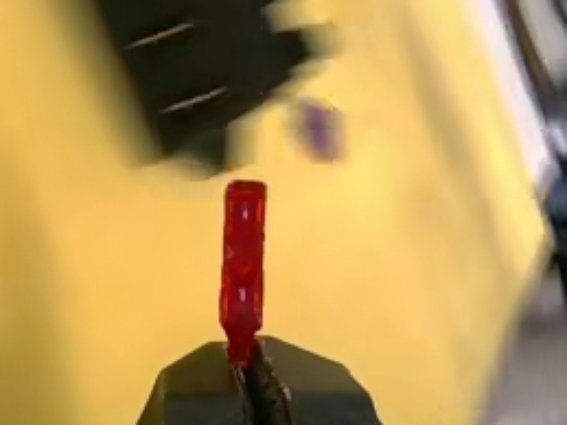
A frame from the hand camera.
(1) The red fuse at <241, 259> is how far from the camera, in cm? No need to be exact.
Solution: ~10 centimetres
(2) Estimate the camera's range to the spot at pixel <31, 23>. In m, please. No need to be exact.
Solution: ~0.15 metres
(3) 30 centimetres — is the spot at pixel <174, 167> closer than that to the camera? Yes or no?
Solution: yes
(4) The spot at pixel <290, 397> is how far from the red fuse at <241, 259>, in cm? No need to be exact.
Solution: ~2 centimetres
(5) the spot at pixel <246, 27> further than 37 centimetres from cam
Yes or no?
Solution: no
